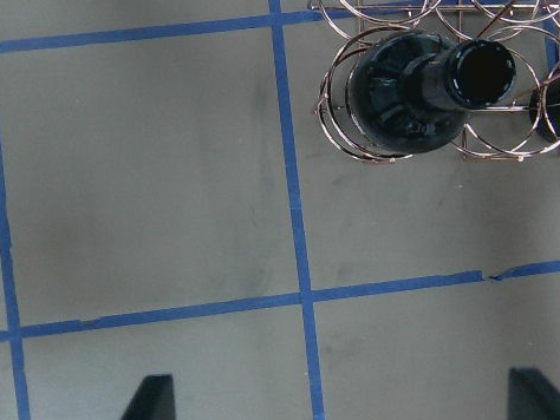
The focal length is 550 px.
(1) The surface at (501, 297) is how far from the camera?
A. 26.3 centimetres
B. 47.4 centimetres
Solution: B.
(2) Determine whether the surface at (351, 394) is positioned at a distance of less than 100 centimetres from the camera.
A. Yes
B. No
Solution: A.
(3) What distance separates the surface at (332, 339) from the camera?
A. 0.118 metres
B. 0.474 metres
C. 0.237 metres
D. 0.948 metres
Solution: B.
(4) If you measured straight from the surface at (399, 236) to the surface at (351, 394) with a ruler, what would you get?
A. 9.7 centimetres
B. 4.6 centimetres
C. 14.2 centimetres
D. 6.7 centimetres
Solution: C.
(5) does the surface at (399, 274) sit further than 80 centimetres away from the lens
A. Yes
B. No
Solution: B.
